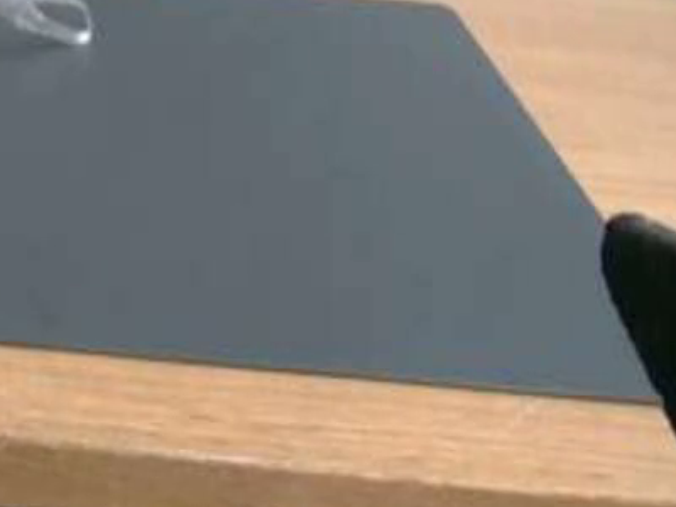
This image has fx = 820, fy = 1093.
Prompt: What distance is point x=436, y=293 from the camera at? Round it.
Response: around 31 cm

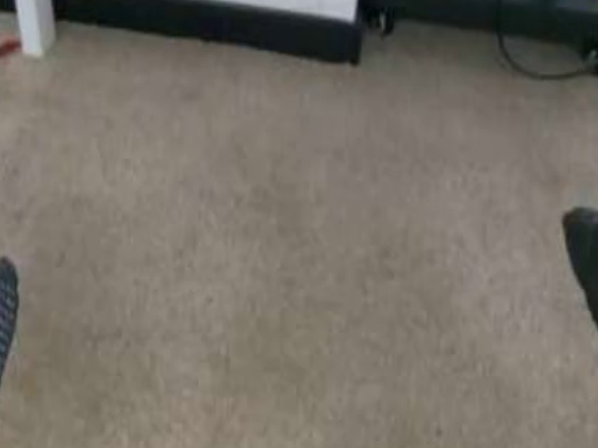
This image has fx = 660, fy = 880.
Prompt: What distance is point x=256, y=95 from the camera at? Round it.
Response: around 86 cm

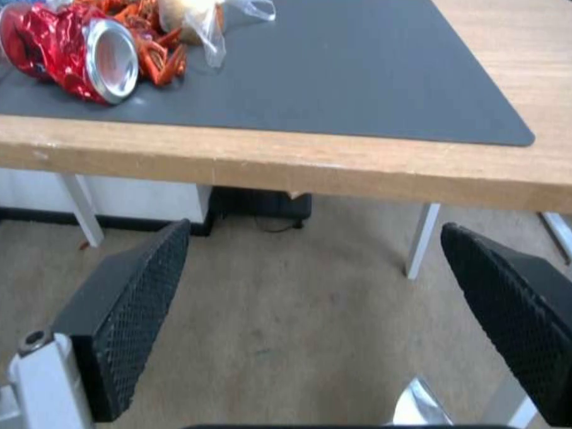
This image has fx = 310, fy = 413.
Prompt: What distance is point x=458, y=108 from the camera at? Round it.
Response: around 27 cm

